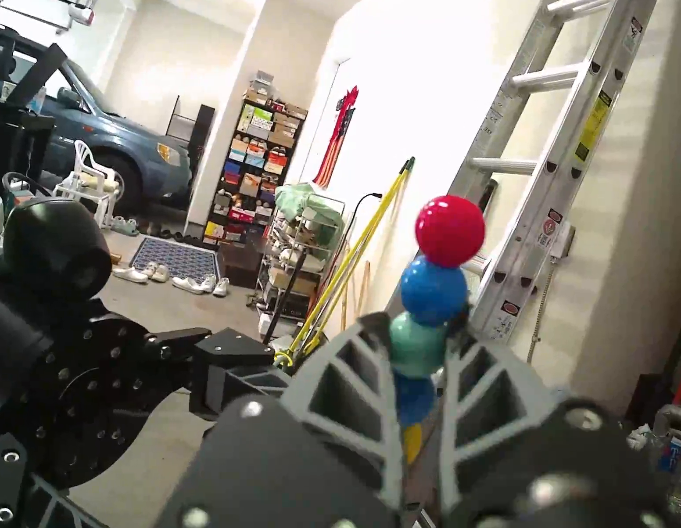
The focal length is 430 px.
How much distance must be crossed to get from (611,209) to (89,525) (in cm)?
129.5

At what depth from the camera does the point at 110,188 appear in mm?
4494

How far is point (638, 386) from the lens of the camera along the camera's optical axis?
124.7 centimetres

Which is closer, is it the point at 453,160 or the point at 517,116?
the point at 517,116

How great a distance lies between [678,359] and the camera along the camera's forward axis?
3.862 feet

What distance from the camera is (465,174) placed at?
129.9 cm

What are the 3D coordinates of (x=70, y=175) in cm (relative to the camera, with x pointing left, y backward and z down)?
(265.1, -415.1, -81.7)

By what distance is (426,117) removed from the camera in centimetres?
225.2

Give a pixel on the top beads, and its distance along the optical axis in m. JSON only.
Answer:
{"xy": [450, 234], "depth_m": 0.091}

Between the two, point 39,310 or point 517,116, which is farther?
point 517,116

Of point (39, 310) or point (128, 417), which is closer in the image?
point (39, 310)

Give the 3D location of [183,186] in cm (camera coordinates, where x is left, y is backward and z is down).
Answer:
(212.3, -583.0, -100.6)

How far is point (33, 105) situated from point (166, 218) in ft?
13.646

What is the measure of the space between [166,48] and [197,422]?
5879 mm

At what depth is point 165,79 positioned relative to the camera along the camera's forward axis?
20.115 feet

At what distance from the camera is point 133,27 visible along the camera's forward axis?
592.2cm

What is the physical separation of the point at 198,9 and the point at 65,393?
23.220 ft

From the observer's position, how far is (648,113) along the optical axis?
1.008 m
